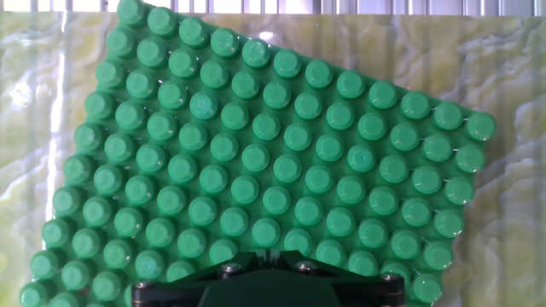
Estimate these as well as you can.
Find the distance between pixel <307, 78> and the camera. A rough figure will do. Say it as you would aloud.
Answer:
Thirty-seven centimetres.
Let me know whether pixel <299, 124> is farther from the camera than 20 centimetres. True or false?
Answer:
True.
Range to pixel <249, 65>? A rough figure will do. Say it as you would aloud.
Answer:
Thirty-seven centimetres.
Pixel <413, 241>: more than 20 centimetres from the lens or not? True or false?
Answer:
True.
